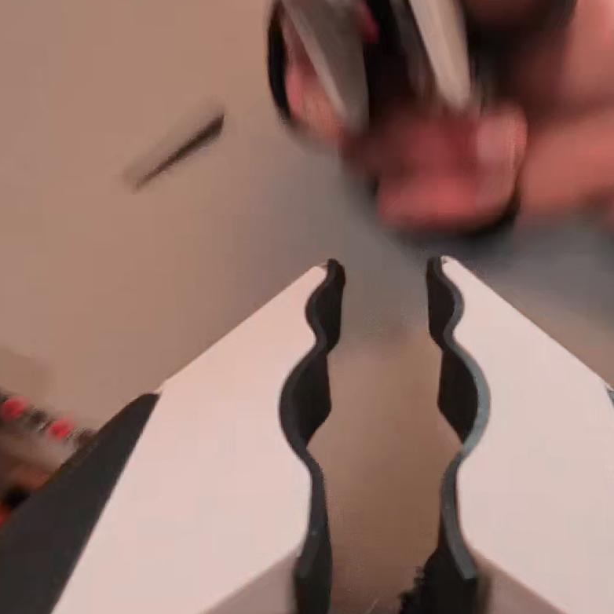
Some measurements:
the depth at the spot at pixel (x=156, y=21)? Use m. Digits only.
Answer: 0.30
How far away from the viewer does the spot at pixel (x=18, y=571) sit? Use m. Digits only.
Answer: 0.07
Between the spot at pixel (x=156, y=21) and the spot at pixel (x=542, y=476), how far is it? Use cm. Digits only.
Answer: 28
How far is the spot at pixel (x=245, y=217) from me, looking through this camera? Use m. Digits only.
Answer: 0.27
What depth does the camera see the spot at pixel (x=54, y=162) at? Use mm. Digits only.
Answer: 262
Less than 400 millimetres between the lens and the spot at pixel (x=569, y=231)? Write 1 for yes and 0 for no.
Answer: 1
